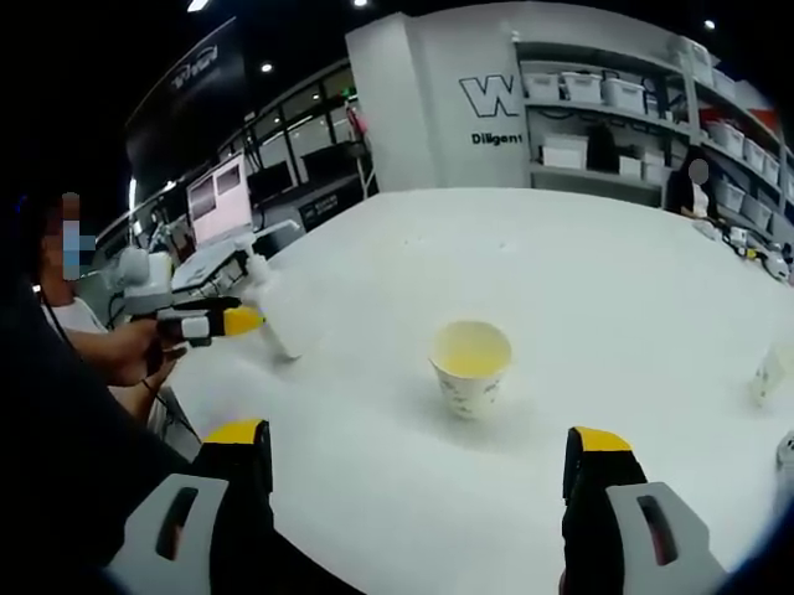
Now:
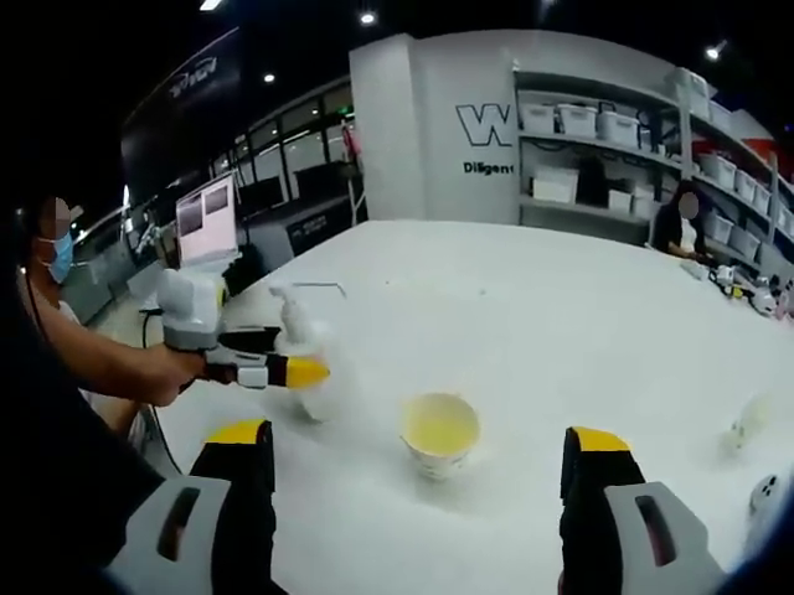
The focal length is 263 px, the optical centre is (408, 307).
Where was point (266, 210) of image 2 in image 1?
[276, 195]
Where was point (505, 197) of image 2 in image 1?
[515, 166]
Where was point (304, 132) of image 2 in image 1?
[307, 117]
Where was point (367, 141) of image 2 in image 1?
[372, 121]
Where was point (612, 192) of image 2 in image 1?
[622, 159]
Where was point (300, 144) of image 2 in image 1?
[304, 129]
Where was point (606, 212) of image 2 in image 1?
[617, 178]
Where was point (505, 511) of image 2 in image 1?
[542, 448]
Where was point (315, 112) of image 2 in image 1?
[316, 97]
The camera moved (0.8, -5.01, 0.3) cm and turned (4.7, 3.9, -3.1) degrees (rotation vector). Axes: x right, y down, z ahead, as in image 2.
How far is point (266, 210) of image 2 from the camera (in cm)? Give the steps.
Match in image 1: (276, 195)
Lens distortion: too large to triangulate
Depth: about 266.5 cm
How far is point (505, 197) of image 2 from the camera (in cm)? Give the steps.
Match in image 1: (515, 166)
Lens distortion: too large to triangulate
Depth: about 248.9 cm
